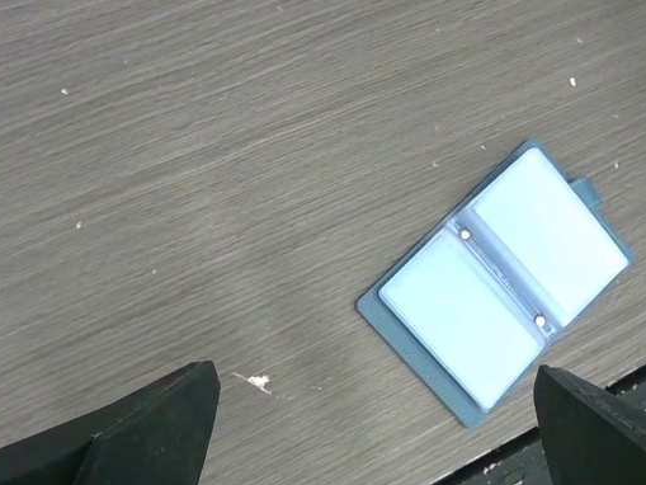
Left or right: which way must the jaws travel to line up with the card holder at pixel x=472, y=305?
right
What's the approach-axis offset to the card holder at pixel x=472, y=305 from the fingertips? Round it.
about 13cm
